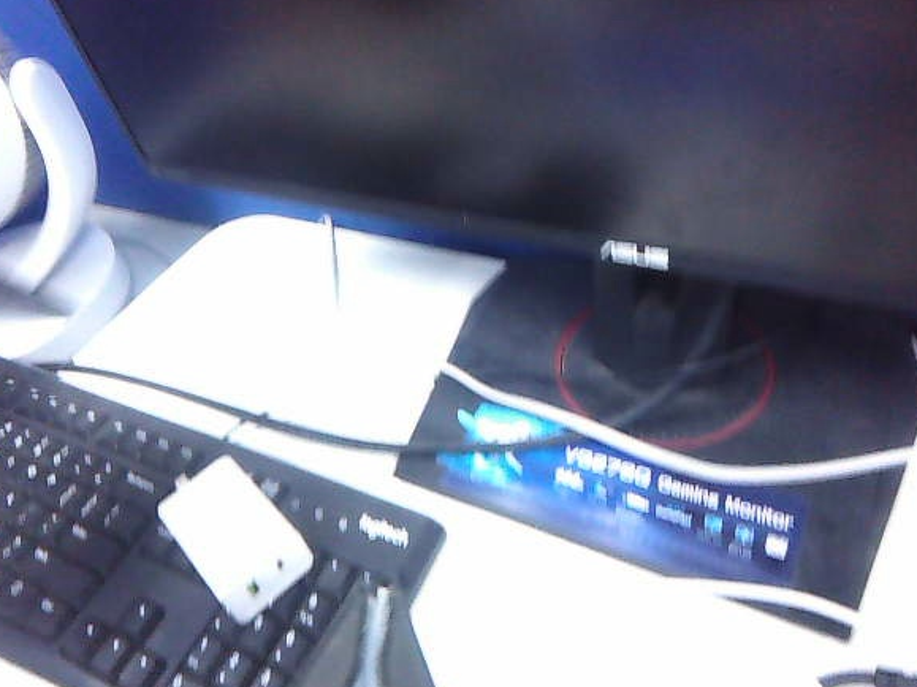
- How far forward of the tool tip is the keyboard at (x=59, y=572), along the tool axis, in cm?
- 19.3 cm
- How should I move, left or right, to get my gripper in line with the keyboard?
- left
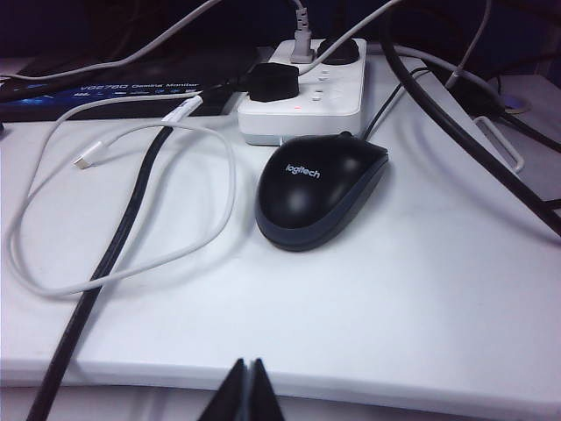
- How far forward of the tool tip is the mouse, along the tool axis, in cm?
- 12.4 cm
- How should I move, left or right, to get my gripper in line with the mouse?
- right
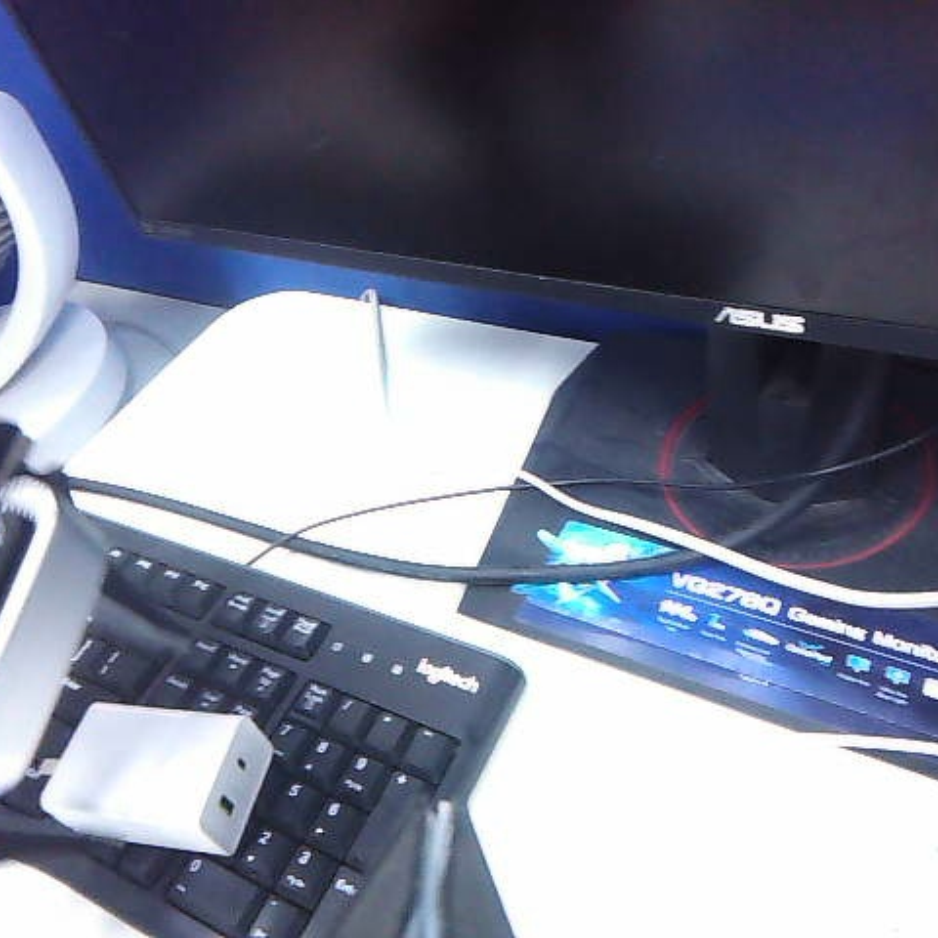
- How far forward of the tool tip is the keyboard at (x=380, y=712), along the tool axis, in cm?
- 19.7 cm
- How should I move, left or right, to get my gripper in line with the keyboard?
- left
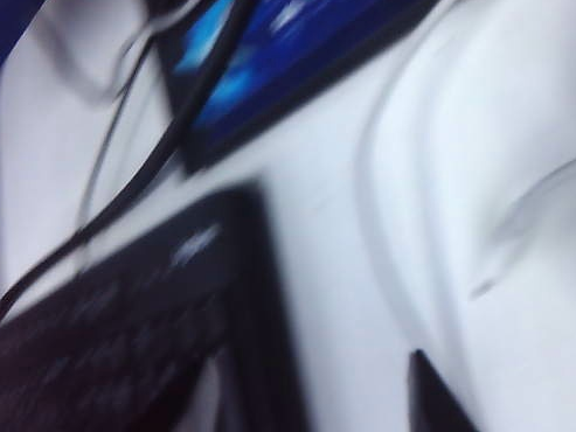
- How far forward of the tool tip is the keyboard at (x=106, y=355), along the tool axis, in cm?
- 11.2 cm
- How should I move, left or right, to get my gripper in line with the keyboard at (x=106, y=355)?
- left
